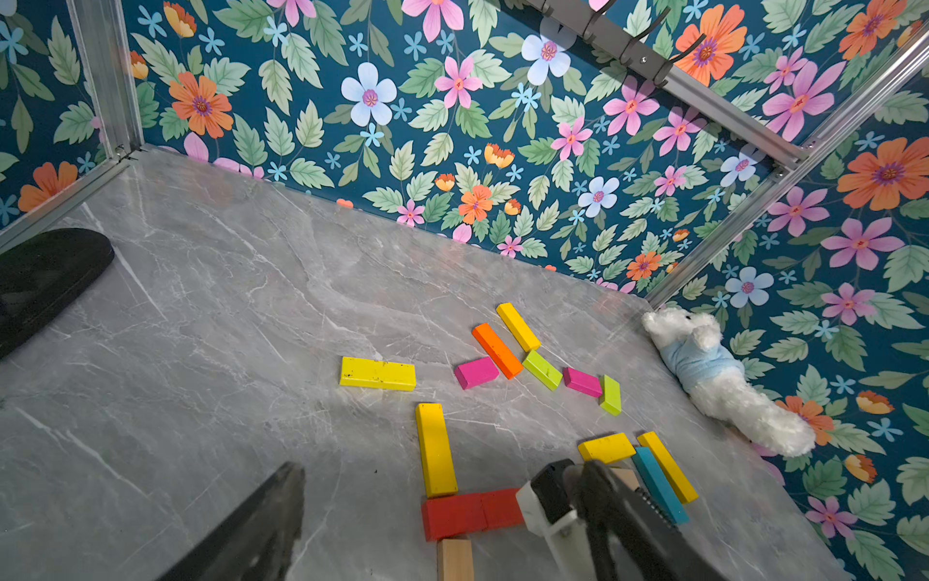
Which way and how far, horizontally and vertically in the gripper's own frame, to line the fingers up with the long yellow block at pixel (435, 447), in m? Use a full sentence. The gripper should go 0.015 meters to the left and 0.208 meters down.
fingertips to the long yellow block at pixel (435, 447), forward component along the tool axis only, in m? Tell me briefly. The long yellow block at pixel (435, 447): 0.178 meters.
